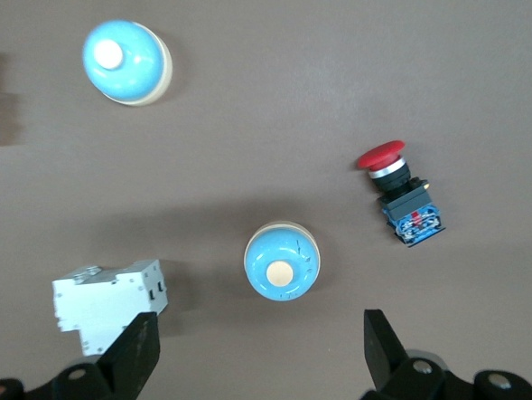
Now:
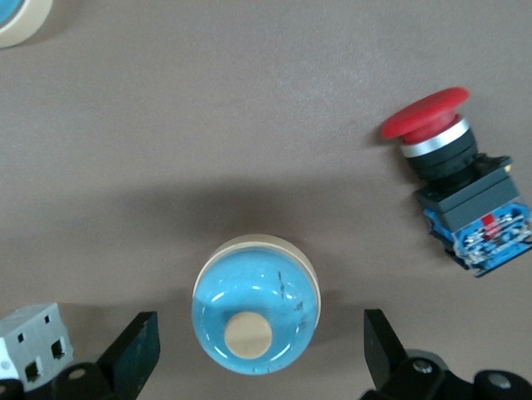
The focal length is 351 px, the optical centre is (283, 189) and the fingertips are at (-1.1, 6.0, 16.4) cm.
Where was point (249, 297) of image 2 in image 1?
[280, 253]
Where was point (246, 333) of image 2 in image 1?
[278, 272]
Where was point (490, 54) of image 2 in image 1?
[423, 119]
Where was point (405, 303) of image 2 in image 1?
[369, 264]
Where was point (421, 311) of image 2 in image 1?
[379, 270]
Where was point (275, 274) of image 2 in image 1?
[295, 242]
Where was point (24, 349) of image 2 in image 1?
[148, 281]
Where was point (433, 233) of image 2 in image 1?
[388, 223]
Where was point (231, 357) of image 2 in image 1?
[269, 285]
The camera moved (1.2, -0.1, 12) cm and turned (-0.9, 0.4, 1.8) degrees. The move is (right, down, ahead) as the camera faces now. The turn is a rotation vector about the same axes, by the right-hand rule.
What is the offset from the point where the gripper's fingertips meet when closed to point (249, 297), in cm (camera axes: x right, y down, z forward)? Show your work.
Same point in image 1: (280, 253)
Lens distortion: small
Without the rotation = (280, 253) rotated by (0.9, -0.4, -1.8) degrees = (279, 247)
Parallax in y = 247 - 297 = -50 px
Pixels from centre = 247 - 189 = 58 px
Depth = (focal length * move down - pixels from centre * move ahead) / parallax = (351 * (-0.1) - 58 * 12) / (-50) = (-35.1 - 696) / (-50) = -731.1 / (-50) = 14.6 cm
Right of the camera = (x - centre x) * depth / focal length = (249 - 283) * 14.6 / 351 = -1.4 cm
Down from the camera = (y - centre y) * depth / focal length = (297 - 189) * 14.6 / 351 = 4.5 cm
From the fingertips = (right, down, depth) - fingertips = (-1.4, 4.5, 14.6) - (-1.1, 6.0, 16.4) = (-0.3, -1.5, -1.8) cm
Is that point where the fingertips would close? maybe
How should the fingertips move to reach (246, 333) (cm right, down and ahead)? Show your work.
Same point in image 1: (278, 272)
Lens distortion: small
Without the rotation = (278, 272) rotated by (0.9, -0.4, -1.8) degrees = (278, 266)
Parallax in y = 266 - 333 = -67 px
Pixels from centre = 266 - 189 = 77 px
Depth = (focal length * move down - pixels from centre * move ahead) / parallax = (351 * (-0.1) - 77 * 12) / (-67) = (-35.1 - 924) / (-67) = -959.1 / (-67) = 14.3 cm
Right of the camera = (x - centre x) * depth / focal length = (246 - 283) * 14.3 / 351 = -1.5 cm
Down from the camera = (y - centre y) * depth / focal length = (333 - 189) * 14.3 / 351 = 5.9 cm
From the fingertips = (right, down, depth) - fingertips = (-1.5, 5.9, 14.3) - (-1.1, 6.0, 16.4) = (-0.4, -0.1, -2.1) cm
Is that point where the fingertips would close? yes
